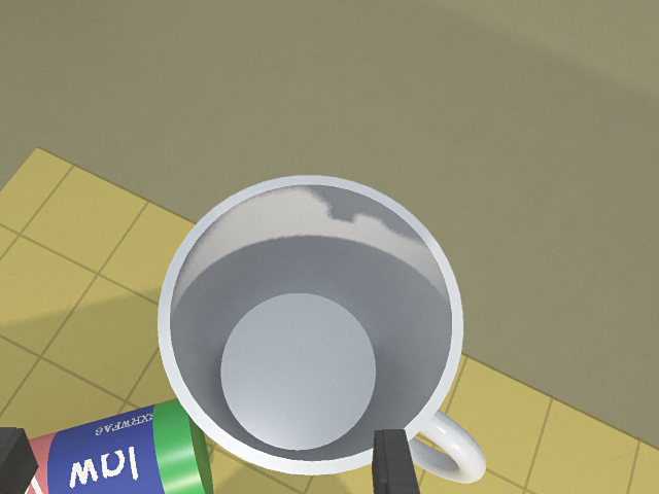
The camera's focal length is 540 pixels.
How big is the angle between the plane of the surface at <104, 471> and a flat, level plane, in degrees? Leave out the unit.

2

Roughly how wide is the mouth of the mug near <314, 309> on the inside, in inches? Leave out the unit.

3.5

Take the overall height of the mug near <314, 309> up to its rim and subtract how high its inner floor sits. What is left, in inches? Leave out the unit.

4.7

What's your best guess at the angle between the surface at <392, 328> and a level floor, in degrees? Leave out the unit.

88

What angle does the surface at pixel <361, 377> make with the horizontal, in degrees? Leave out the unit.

0

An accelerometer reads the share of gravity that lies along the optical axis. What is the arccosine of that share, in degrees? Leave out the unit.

22

